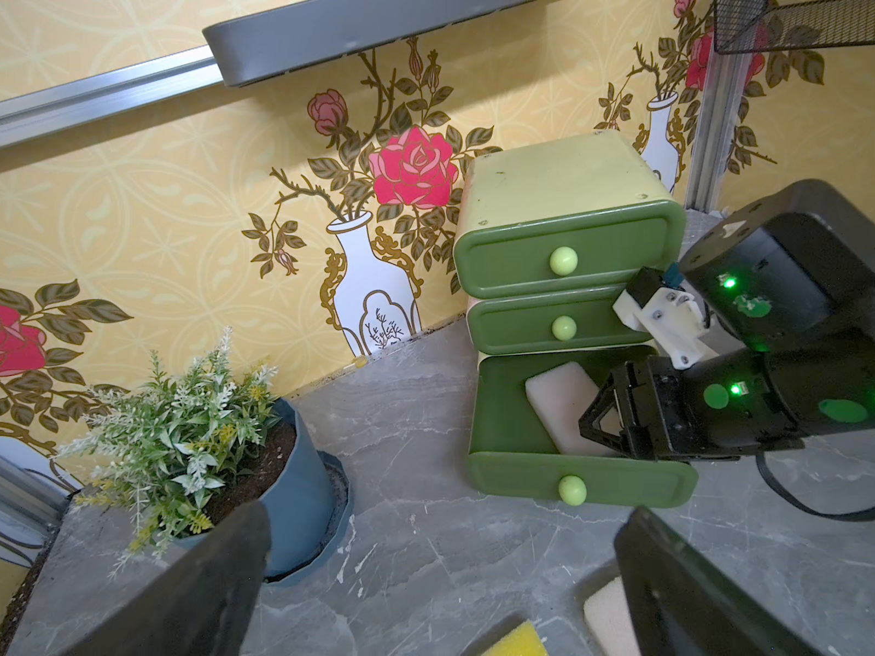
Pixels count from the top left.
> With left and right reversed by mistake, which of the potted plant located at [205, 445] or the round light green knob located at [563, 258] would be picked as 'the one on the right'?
the potted plant
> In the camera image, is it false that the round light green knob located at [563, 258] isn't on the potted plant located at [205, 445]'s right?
yes
